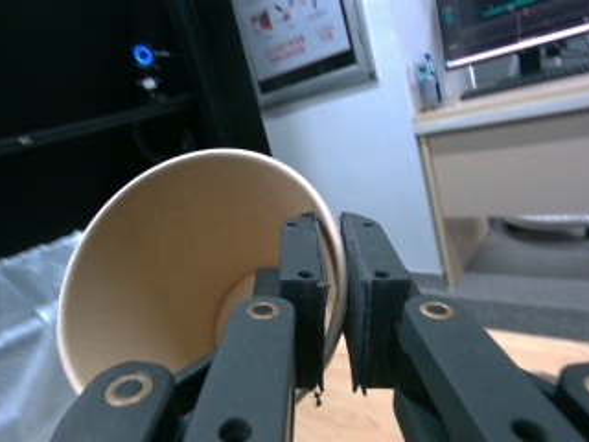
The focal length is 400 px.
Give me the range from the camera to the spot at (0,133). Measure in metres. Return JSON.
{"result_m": 1.2}
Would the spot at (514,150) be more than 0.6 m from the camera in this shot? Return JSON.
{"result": true}
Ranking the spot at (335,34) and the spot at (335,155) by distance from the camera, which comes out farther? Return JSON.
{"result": "spot at (335,155)"}
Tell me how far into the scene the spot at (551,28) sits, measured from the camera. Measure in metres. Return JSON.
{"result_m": 1.4}
